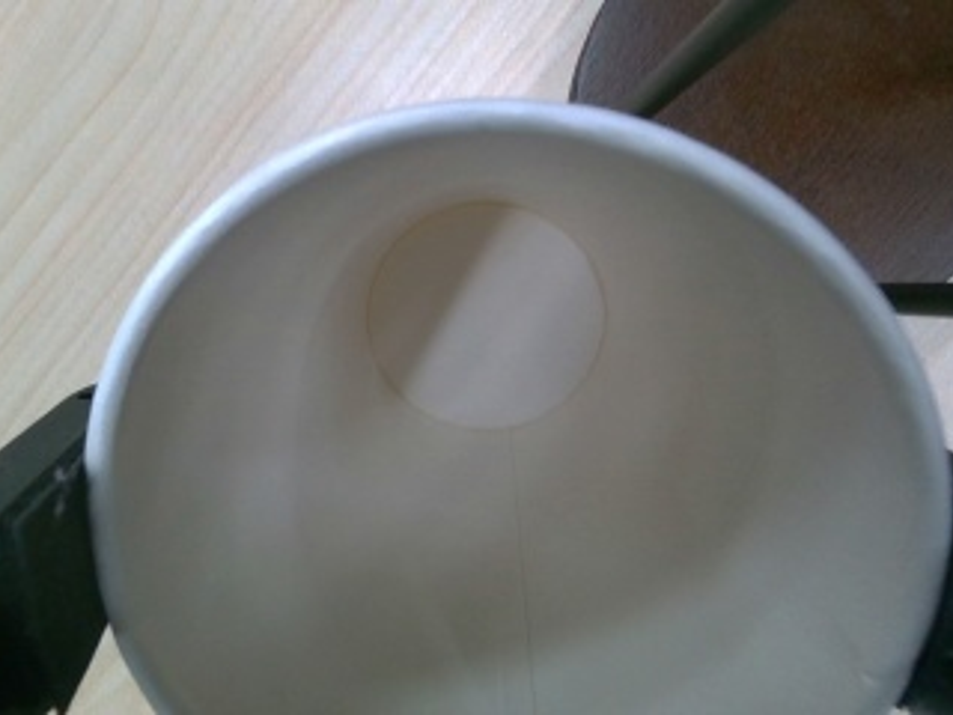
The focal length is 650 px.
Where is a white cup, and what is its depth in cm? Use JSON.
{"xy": [516, 451], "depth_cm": 15.7}
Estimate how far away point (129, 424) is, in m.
0.071
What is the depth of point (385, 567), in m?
0.114
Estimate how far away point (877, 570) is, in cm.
6.5
